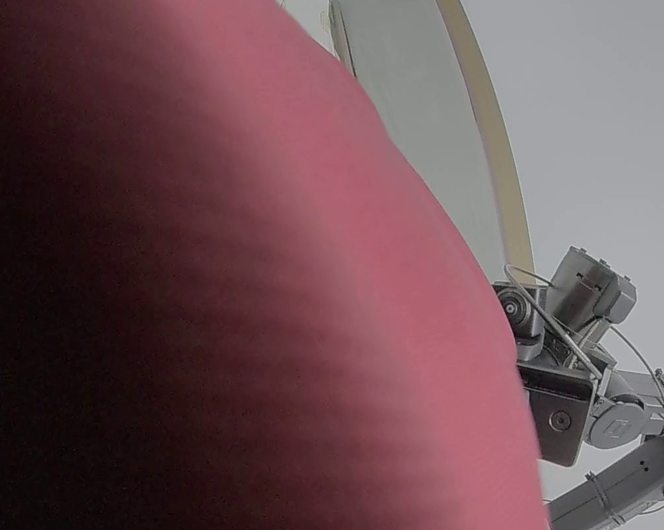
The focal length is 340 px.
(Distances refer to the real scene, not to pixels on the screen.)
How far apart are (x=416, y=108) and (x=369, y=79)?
17.7 centimetres

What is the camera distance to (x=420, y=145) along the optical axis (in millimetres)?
917

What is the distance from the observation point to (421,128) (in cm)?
92.1

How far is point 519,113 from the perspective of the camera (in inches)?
38.58

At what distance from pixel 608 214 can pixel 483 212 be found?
0.426 m

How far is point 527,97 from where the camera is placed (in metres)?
0.982

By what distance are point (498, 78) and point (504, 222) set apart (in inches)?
20.98

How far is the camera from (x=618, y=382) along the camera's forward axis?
0.223 m

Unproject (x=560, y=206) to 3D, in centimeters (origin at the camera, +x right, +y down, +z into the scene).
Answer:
(65.1, -19.9, 91.3)

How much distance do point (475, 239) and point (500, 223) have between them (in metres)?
0.074

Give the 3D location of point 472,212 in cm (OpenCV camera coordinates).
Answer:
(34.9, -14.2, 85.1)

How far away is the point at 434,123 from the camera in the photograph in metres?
0.911

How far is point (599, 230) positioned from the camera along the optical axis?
87.7cm

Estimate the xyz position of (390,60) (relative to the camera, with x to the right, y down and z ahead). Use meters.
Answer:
(0.171, -0.609, 0.979)

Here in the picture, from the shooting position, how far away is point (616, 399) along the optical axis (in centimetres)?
21.4

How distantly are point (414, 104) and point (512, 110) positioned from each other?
324 mm

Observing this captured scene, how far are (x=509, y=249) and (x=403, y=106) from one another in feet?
1.569

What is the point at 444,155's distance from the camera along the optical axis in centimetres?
89.2
